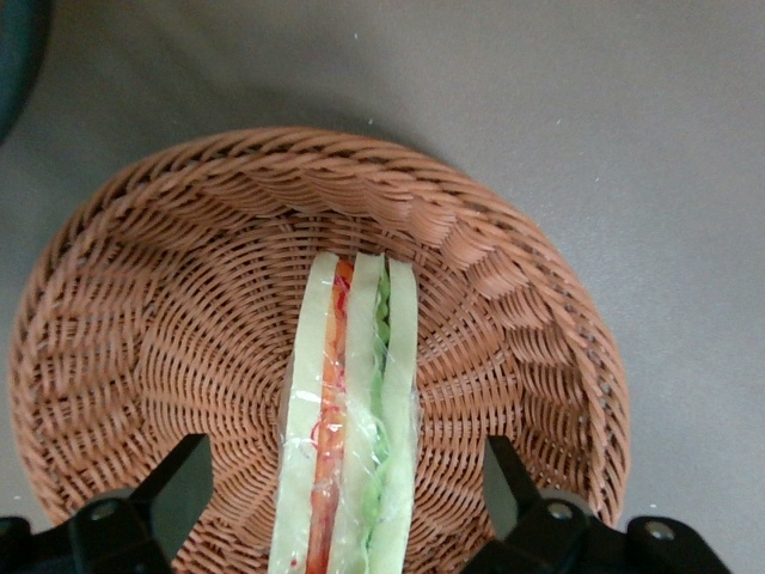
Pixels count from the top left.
In your own frame, how far and which ways do you need to move to touch the sandwich at (x=353, y=425) in cm? Round it. Don't use digits.
zero centimetres right, then zero centimetres up, then one centimetre forward
